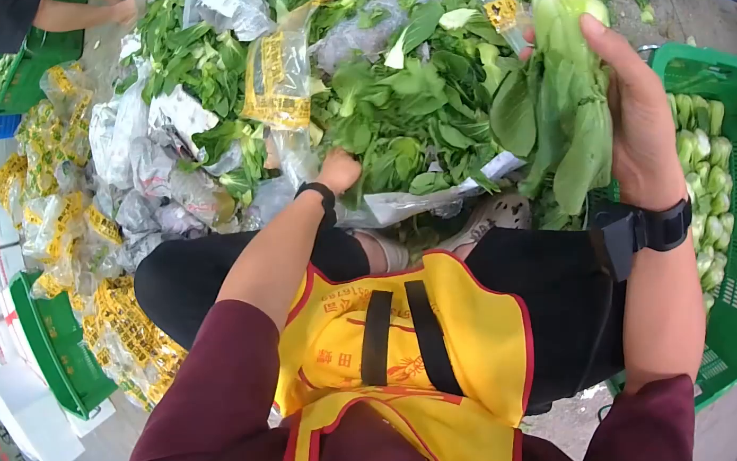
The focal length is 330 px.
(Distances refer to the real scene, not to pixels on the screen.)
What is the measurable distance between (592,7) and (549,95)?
0.231ft

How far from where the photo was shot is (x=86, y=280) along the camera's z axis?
0.794 m

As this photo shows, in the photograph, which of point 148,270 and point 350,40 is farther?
point 350,40

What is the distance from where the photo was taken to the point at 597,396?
0.738 meters

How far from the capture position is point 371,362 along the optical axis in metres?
0.390

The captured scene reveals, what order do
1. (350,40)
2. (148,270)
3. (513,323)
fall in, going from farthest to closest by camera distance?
(350,40)
(148,270)
(513,323)

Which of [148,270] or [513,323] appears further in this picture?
[148,270]

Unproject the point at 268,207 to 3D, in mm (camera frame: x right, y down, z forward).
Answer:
(-194, -44, 615)

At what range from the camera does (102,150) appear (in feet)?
2.395

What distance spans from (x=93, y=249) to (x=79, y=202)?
6.78 inches

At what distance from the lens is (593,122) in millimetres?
154

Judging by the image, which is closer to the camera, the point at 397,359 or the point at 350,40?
the point at 397,359

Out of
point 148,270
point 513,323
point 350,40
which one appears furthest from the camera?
point 350,40

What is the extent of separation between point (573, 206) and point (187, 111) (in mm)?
775

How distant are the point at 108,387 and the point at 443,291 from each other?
1.405 m

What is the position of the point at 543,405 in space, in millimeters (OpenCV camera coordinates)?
(282, 291, 424)

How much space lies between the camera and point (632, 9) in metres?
0.517

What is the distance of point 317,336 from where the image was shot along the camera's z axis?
0.411m

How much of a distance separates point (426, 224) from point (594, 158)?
549 millimetres

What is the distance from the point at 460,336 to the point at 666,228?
26.4 centimetres

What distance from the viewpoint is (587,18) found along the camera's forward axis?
0.427 ft

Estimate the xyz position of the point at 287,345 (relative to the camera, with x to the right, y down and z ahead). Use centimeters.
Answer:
(-10.5, 15.2, 40.1)

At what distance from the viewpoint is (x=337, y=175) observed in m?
0.552
